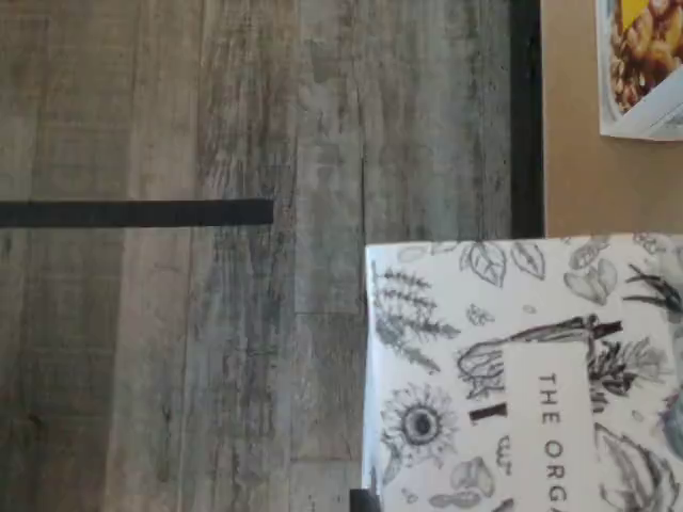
Question: depth from camera for point (x=639, y=198)
Reply in plain English.
Answer: The depth at point (x=639, y=198) is 379 millimetres.

Question: Do you think point (x=631, y=65) or point (x=466, y=45) is closer to the camera? Reply in plain English.
Answer: Of point (x=631, y=65) and point (x=466, y=45), the lower depth value goes to point (x=631, y=65).

Question: camera to point (x=318, y=78) distance pls
Reply in plain English.
Answer: Looking through the camera, point (x=318, y=78) is about 467 millimetres away.

